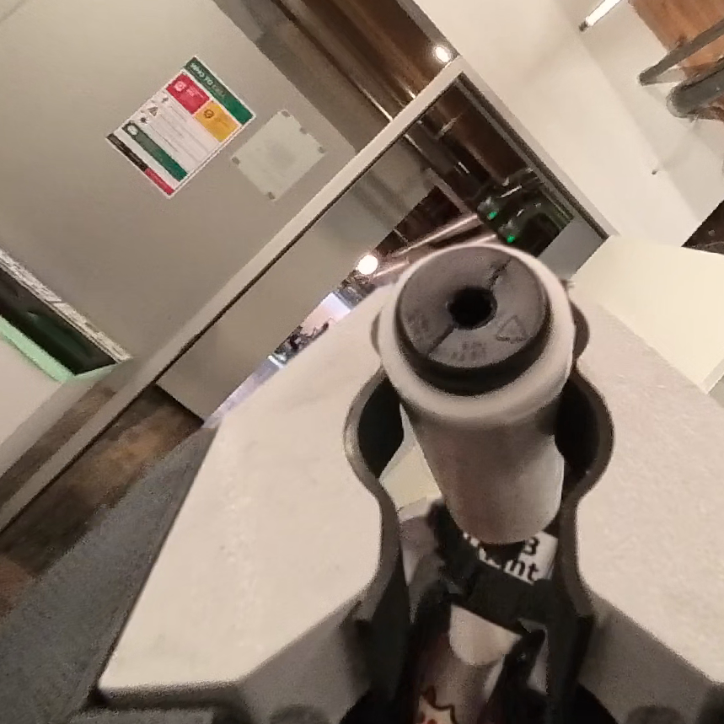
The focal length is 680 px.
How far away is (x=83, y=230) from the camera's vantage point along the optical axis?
256.2 cm

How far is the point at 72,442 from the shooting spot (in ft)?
8.390

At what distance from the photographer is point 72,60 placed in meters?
2.510

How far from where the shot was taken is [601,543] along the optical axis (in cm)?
7.3

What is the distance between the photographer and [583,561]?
71mm

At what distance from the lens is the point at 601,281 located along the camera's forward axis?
8.079 feet
